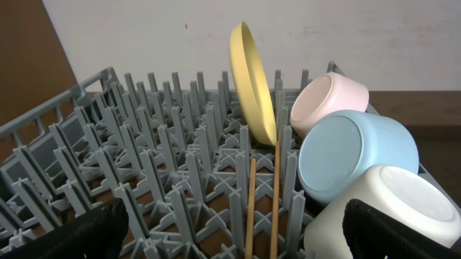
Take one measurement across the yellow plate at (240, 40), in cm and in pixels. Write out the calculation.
True size ≈ 15.4 cm
Edge pixels: (236, 27), (266, 144)
Size in the image = √((266 − 236)² + (144 − 27)²) = 121 px
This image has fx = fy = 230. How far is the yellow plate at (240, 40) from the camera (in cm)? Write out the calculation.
Depth = focal length × true size / size in the image = 230 × 15.4 / 121 = 29.3 cm
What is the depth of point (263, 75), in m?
0.420
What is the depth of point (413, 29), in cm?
49.1
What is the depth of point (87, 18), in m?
0.569
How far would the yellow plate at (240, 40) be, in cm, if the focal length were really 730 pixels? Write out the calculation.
Depth = focal length × true size / size in the image = 730 × 15.4 / 121 = 92.9 cm
